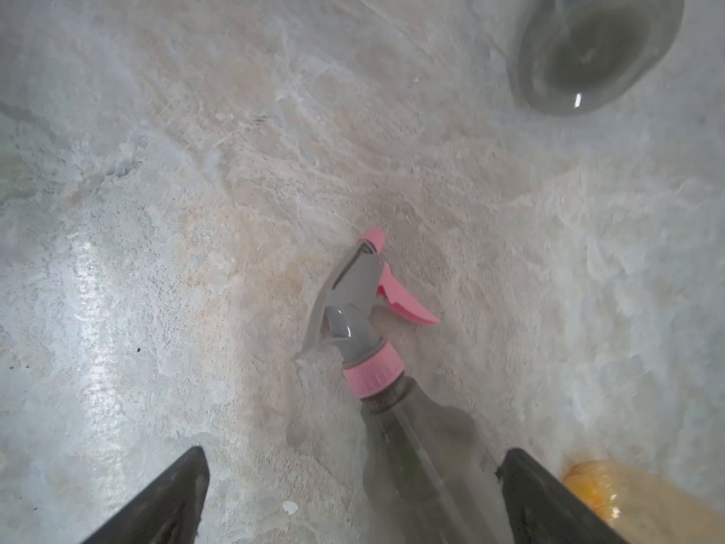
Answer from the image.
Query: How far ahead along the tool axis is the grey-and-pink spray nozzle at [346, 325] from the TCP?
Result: Approx. 2.8 inches.
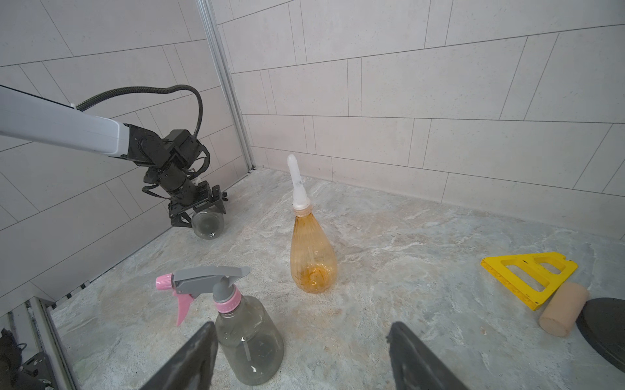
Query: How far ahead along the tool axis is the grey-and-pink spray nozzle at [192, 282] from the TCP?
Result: Approx. 4.5 inches.
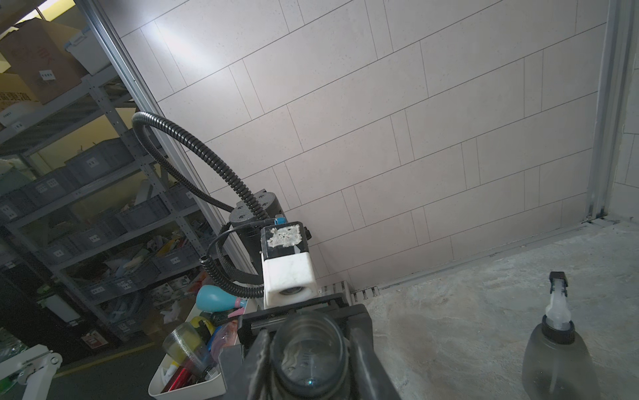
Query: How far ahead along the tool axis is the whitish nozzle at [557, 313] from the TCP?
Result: Approx. 6.2 inches.
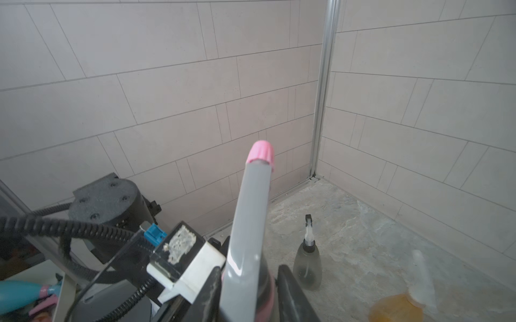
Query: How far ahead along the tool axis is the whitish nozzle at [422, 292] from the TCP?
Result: Approx. 5.5 inches.
